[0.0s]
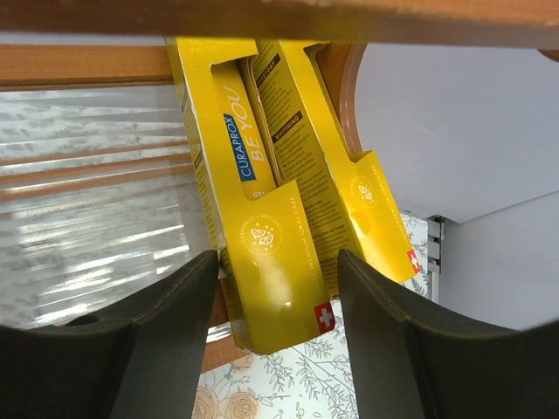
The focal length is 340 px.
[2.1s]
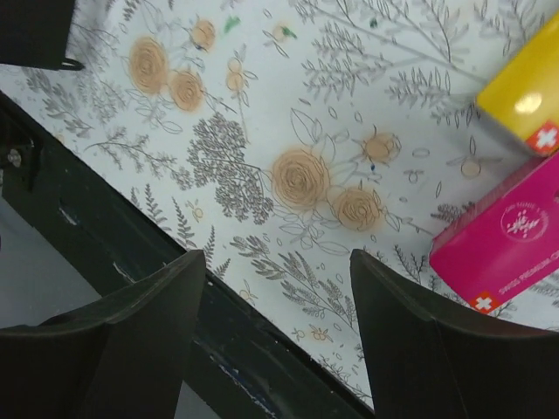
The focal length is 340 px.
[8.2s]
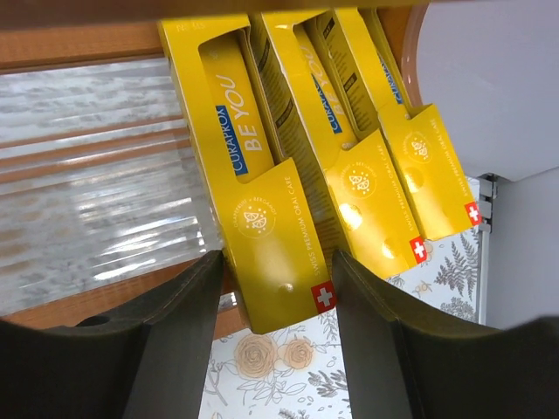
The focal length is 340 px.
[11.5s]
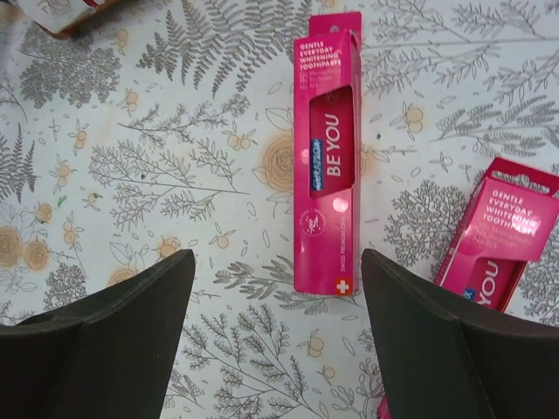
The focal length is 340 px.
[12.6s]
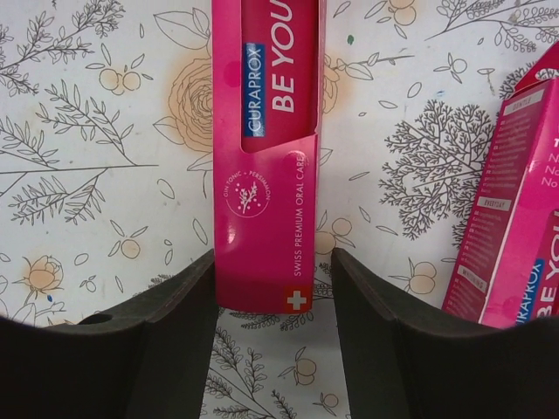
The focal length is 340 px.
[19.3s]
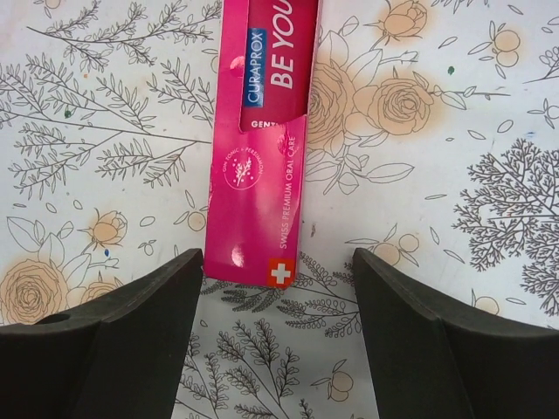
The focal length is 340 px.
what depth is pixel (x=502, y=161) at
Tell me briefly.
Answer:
I'd say 14.6 cm.
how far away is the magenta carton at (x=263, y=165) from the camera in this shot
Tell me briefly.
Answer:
I'd estimate 12.9 cm.
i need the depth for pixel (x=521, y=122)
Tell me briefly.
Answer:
Around 14.5 cm.
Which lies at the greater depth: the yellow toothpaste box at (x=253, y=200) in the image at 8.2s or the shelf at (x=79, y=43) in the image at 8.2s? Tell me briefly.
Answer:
It would be the shelf.
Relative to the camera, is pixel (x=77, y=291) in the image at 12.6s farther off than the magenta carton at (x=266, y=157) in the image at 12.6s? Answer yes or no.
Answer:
yes
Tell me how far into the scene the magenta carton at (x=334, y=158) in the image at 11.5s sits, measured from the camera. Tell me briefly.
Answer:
About 19.9 cm.
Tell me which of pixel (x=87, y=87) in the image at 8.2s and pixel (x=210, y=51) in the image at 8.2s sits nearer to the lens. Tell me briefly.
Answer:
Closer: pixel (x=210, y=51) in the image at 8.2s
